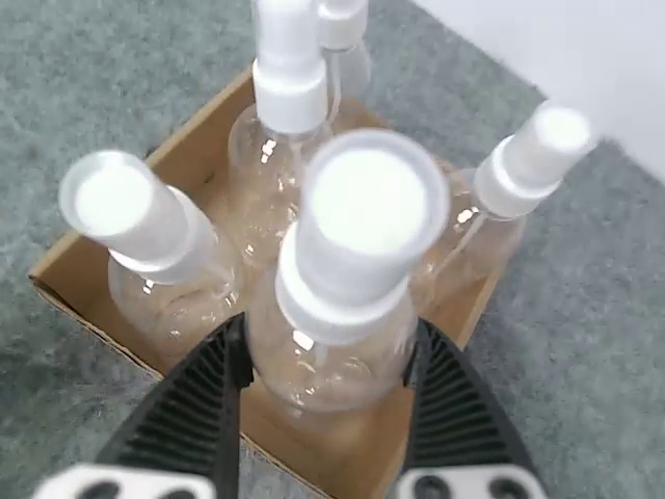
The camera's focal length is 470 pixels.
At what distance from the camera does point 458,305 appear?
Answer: 0.232 meters from the camera.
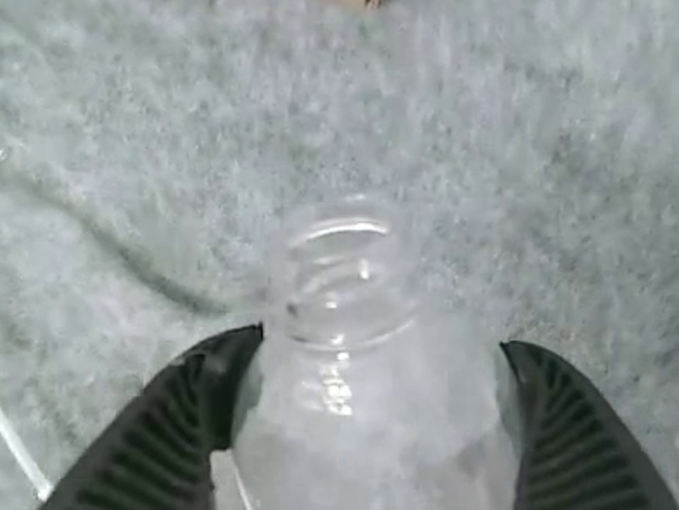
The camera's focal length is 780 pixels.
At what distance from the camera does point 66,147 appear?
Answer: 0.217 meters from the camera.
